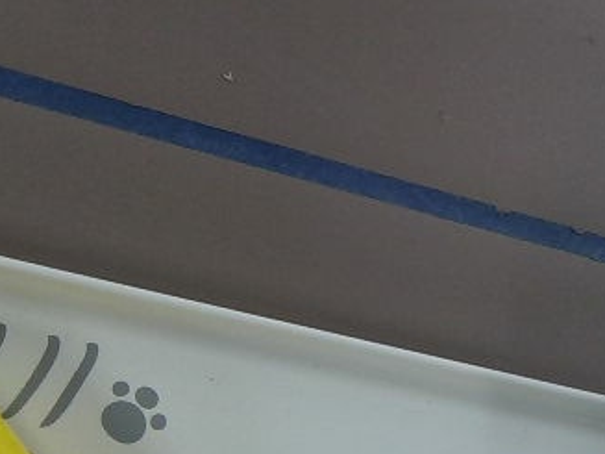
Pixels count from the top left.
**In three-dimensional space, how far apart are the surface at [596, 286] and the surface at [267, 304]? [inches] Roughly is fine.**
5 inches

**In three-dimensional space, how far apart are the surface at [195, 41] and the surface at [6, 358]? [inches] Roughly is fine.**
5 inches

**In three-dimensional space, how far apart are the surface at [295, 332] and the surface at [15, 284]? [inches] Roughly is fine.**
4 inches

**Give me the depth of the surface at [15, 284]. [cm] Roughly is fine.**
28 centimetres

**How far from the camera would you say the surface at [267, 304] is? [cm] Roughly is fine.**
30 centimetres

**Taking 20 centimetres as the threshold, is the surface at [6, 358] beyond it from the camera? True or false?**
true

